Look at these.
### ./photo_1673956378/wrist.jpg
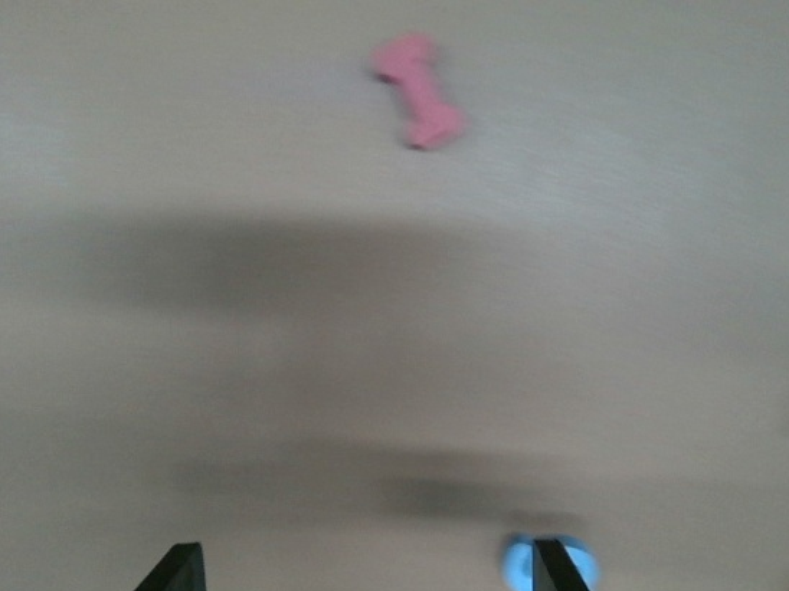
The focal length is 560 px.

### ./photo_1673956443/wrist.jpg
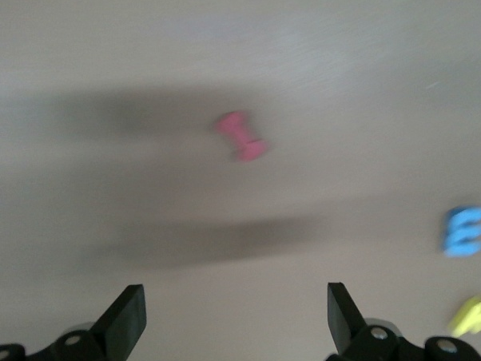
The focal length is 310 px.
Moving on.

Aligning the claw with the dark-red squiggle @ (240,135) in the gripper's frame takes 0.0 centimeters to the right and 8.1 centimeters up.
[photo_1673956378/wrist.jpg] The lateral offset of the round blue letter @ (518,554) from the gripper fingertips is 5.4 centimeters to the right.
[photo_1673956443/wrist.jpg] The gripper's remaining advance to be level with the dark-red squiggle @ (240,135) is 5.0 centimeters.
